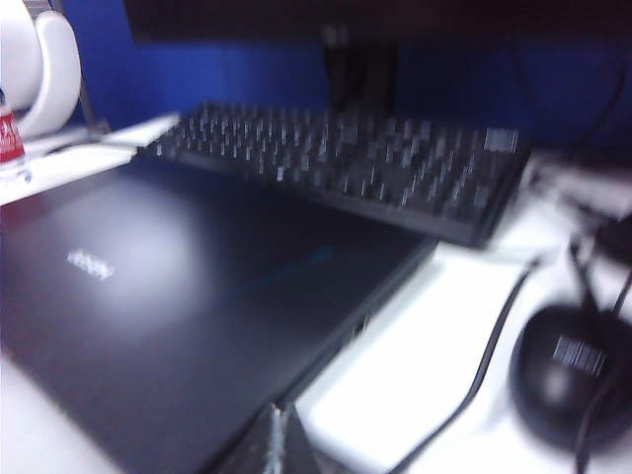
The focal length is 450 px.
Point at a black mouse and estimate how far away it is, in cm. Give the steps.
Location: (569, 350)
Endpoints: (570, 307), (570, 448)
Size in the image = 448 - 307 = 141 px
Real size ≈ 7.0 cm
Depth = focal length · real size / size in the image = 450 · 7.0 / 141 = 22.3 cm
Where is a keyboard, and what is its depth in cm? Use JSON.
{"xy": [437, 180], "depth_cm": 40.4}
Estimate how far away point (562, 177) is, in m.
0.475
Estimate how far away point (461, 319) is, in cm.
28.2
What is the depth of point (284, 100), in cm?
67.7
